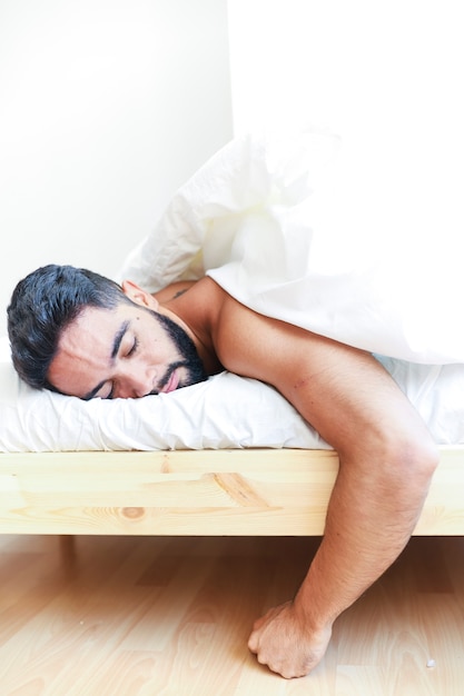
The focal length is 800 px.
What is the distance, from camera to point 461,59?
2254 mm

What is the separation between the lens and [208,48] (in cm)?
248

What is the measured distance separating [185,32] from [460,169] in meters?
1.43

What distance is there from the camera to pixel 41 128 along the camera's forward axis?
2.67 m

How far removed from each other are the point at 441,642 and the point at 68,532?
0.61 meters

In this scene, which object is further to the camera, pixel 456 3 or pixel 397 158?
pixel 456 3

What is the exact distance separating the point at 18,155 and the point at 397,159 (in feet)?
5.71

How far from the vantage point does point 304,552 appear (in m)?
1.71

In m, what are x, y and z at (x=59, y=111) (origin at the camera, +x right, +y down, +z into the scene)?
(-0.57, -0.78, 2.65)

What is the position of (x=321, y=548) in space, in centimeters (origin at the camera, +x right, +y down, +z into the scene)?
(13, 29, 116)

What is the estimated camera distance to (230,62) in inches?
93.1

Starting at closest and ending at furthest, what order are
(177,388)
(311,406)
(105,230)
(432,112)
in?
(311,406) → (177,388) → (432,112) → (105,230)

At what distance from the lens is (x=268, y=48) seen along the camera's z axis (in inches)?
92.2

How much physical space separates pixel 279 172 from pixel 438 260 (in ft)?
1.04

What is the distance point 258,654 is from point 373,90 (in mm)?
1671

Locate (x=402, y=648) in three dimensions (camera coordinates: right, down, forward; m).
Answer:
(0.26, 0.45, 1.21)

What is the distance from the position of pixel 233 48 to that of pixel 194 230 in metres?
1.00

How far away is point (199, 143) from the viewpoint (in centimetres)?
253

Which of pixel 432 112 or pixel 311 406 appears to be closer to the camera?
pixel 311 406

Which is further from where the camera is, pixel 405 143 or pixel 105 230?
pixel 105 230

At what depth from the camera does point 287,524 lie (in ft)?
4.04

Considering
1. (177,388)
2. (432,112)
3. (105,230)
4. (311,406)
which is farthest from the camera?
(105,230)

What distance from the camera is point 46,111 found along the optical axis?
2.66 m
